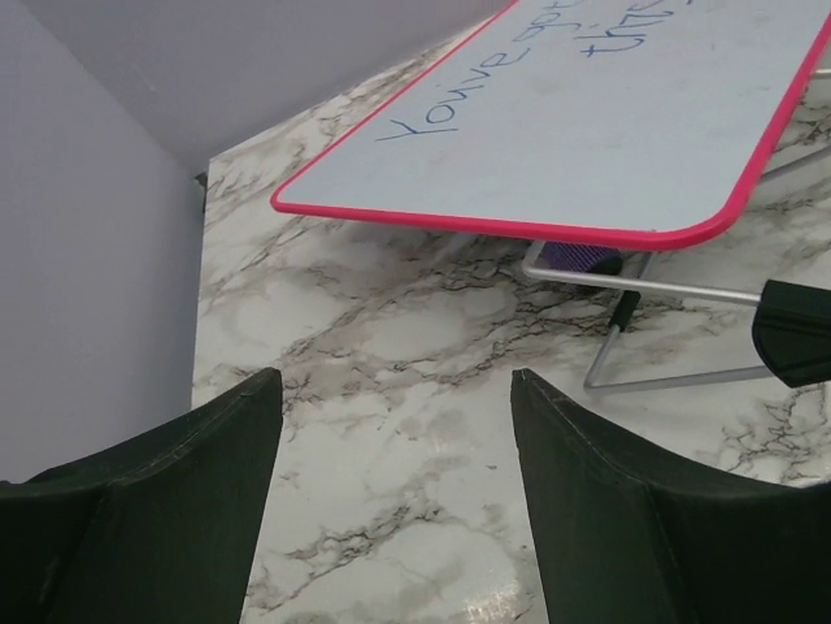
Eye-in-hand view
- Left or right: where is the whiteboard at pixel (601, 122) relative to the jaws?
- Right, judging by the image.
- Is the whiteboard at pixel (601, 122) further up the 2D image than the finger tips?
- Yes.
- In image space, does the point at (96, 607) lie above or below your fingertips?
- In the shot, the point at (96, 607) is below the fingertips.
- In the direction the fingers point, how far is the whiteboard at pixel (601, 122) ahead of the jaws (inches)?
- About 6.5 in, forward only.
